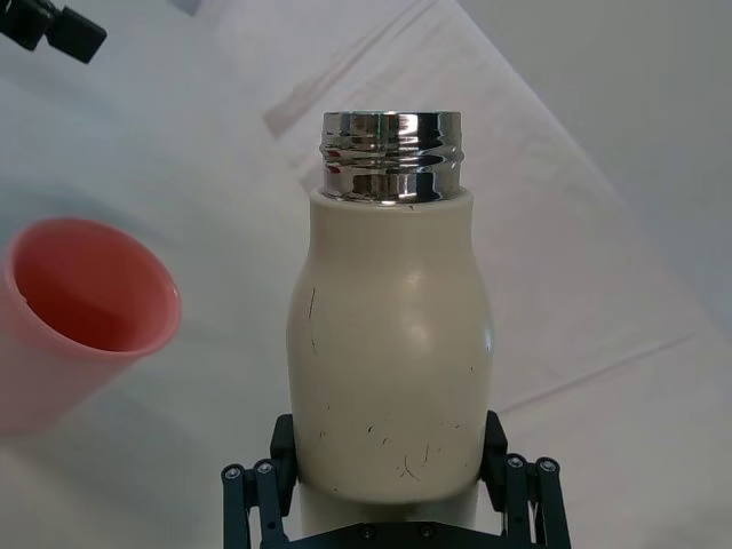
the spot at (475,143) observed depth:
0.58 metres.
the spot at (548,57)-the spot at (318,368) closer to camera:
The spot at (318,368).
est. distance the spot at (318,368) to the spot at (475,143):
0.52 metres.
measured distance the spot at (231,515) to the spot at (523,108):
0.56 metres.
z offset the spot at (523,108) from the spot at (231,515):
0.42 metres.
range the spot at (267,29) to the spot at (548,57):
0.47 metres.
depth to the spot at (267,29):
0.75 metres.
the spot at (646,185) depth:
0.69 metres.
